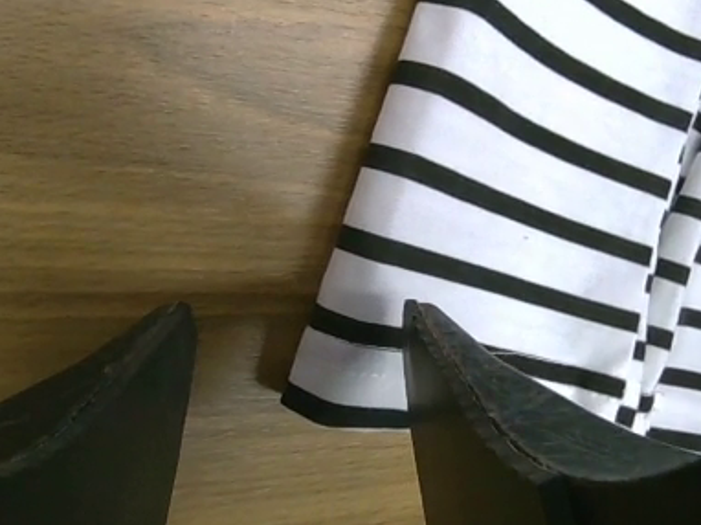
Tell me the distance from the viewpoint to the spot at pixel (164,103).
Answer: 13.9cm from the camera.
Which is the more distant of the spot at pixel (696,246) and the spot at pixel (208,410)?
Answer: I'd go with the spot at pixel (696,246).
Report the depth value at the spot at pixel (492,252).
Answer: It's roughly 17.5cm from the lens.
Give an estimate of the distance between the spot at pixel (589,331) and the spot at pixel (645,410).
Answer: Estimated: 3.1cm.
Of the spot at pixel (193,456) and the spot at pixel (589,331), which has the smaller depth?
Answer: The spot at pixel (193,456) is nearer.
How far away from the viewer does the spot at pixel (645,410) sit?
Answer: 20.3cm from the camera.
Determine the distance from the spot at pixel (164,103) to the spot at pixel (208,410).
Answer: My estimate is 6.8cm.
